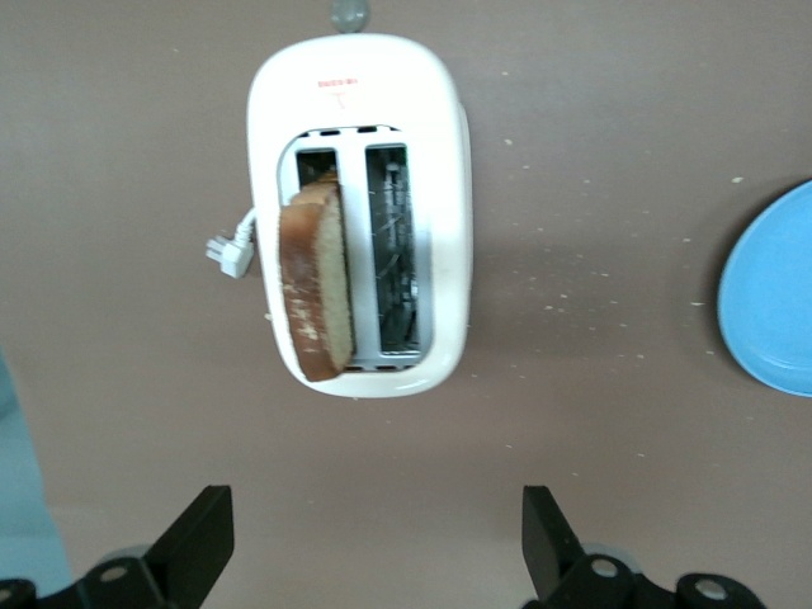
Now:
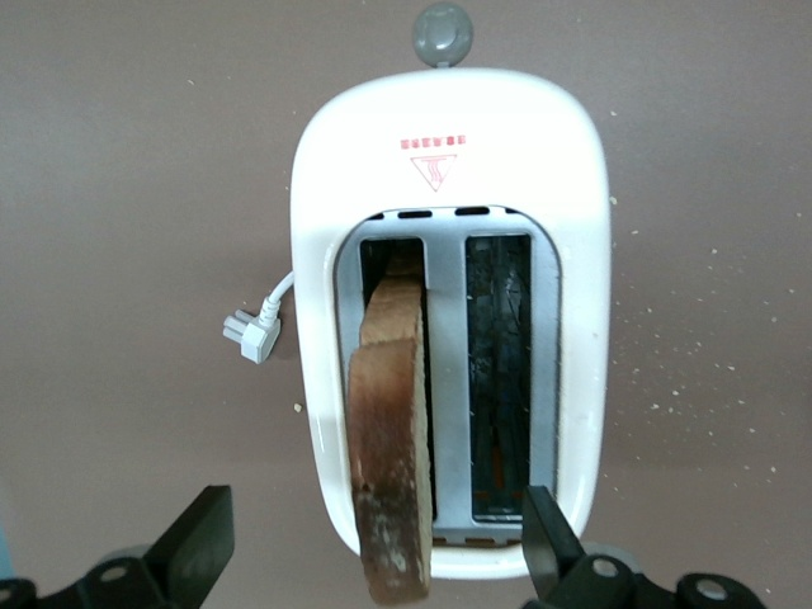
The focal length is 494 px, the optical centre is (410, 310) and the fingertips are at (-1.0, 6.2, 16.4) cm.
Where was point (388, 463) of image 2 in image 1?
[300, 266]
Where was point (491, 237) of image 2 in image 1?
[382, 149]
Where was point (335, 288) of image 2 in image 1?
[279, 186]
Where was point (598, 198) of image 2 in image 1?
[448, 120]
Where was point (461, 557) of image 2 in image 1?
[372, 377]
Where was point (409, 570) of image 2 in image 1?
[317, 340]
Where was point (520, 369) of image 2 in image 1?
[407, 245]
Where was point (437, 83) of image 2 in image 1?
[342, 42]
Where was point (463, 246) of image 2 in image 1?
[363, 155]
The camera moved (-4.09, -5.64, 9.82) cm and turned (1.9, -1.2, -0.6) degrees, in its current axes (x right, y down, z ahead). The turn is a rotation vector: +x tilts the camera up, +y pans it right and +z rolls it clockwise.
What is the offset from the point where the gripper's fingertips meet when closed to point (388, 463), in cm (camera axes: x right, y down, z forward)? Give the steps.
Match in image 1: (300, 266)
Lens distortion: small
Corrected for the turn = (300, 266) rotated by (-1.9, 1.2, 0.6) degrees = (311, 282)
Disparity in y = 282 - 463 = -181 px
Pixels from centre = 282 - 310 = -28 px
Depth = (focal length × move down - pixels from centre × move ahead) / disparity = (494 × (-5.64) - (-28) × 9.82) / (-181) = (-2786.16 - (-274.96)) / (-181) = -2511.2 / (-181) = 13.9 cm
Right of the camera = (x - centre x) × depth / focal length = (388 - 410) × 13.9 / 494 = -0.6 cm
Down from the camera = (y - centre y) × depth / focal length = (463 - 310) × 13.9 / 494 = 4.3 cm
From the fingertips = (right, down, depth) - fingertips = (-0.6, 4.3, 13.9) - (-1.0, 6.2, 16.4) = (0.4, -1.9, -2.5) cm
If I closed now, would that point be between the fingertips? no
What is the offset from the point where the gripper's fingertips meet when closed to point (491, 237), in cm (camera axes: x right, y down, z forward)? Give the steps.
Match in image 1: (382, 149)
Lens distortion: small
Corrected for the turn = (382, 149) rotated by (-1.9, 1.2, 0.6) degrees = (394, 167)
Disparity in x = 394 - 491 = -97 px
Pixels from centre = 394 - 410 = -16 px
Depth = (focal length × move right - pixels from centre × move ahead) / disparity = (494 × (-4.09) - (-16) × 9.82) / (-97) = (-2020.46 - (-157.12)) / (-97) = -1863.34 / (-97) = 19.2 cm
Right of the camera = (x - centre x) × depth / focal length = (491 - 410) × 19.2 / 494 = 3.1 cm
Down from the camera = (y - centre y) × depth / focal length = (237 - 310) × 19.2 / 494 = -2.8 cm
From the fingertips = (right, down, depth) - fingertips = (3.1, -2.8, 19.2) - (-1.0, 6.2, 16.4) = (4.1, -9.0, 2.8) cm
If I closed now, would that point be between the fingertips? no
